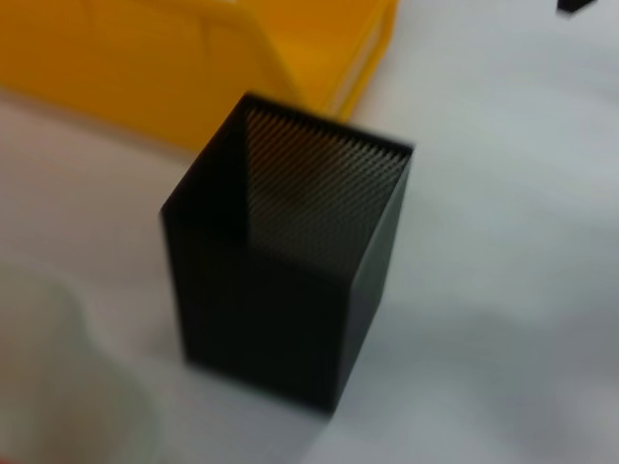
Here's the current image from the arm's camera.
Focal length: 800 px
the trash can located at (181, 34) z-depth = 361 millimeters
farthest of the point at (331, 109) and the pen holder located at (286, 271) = the point at (331, 109)
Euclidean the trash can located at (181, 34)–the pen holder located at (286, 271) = 143 millimeters
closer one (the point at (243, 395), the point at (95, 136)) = the point at (243, 395)
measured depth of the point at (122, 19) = 368 millimeters
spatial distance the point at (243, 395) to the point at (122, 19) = 180 millimeters
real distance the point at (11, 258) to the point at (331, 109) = 176 millimeters
